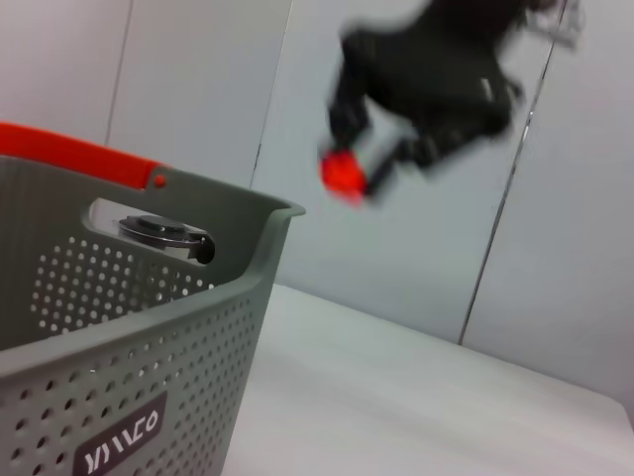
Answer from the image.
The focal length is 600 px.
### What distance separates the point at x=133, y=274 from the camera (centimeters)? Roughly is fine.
45 cm

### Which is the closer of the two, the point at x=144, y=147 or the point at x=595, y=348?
the point at x=595, y=348

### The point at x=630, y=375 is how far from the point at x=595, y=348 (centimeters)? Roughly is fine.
5 cm

